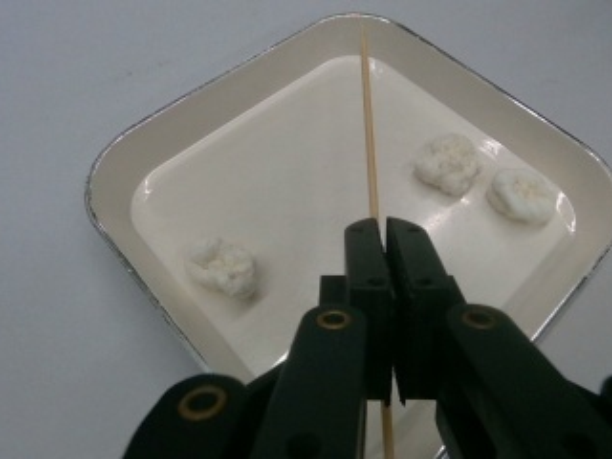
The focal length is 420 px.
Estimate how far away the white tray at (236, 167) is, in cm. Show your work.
Physical span ≈ 15.1 cm
Edges: (172, 321), (538, 117)
Span in the image = √((538 - 172)² + (321 - 117)²) = 419 px
Distance = focal length · physical span / span in the image = 420 · 15.1 / 419 = 15.1 cm
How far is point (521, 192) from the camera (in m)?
0.150
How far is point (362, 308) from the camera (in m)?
0.077
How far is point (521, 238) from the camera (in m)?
0.153
